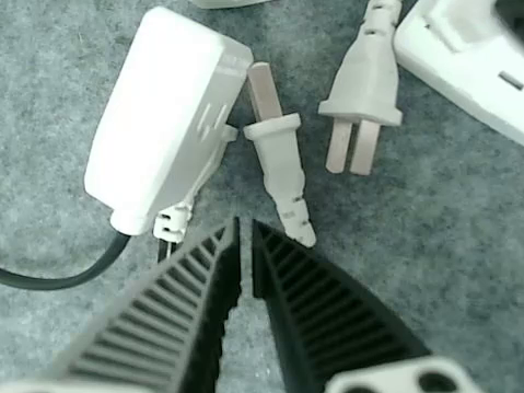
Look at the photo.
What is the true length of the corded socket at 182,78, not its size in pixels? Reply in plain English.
About 2.2in.
